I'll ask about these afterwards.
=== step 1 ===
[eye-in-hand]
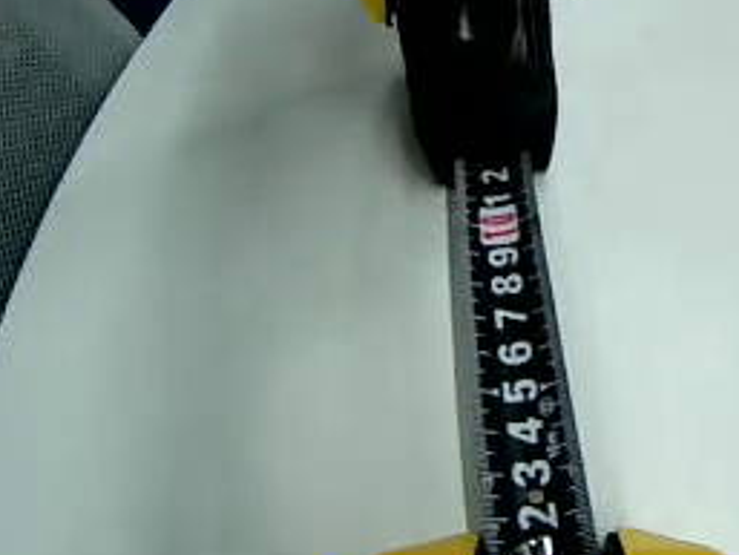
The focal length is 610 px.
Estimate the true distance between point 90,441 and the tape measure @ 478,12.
17.3 centimetres

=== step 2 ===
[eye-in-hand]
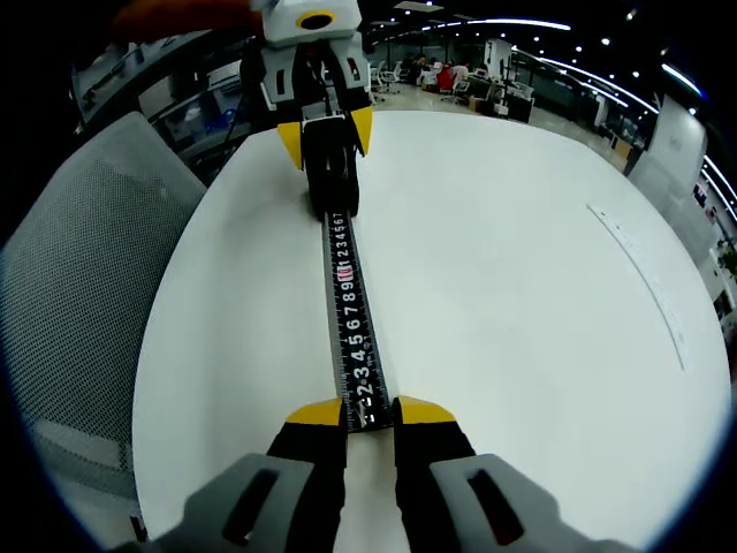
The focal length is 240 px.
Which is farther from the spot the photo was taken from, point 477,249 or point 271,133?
point 271,133

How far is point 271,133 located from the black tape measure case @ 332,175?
41.9 centimetres

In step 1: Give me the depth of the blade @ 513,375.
13.6 centimetres

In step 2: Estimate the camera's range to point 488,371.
13.3 centimetres

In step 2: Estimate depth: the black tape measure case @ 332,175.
18.6 centimetres

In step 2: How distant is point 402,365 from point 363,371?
2.8 centimetres

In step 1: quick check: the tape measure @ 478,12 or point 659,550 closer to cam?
point 659,550

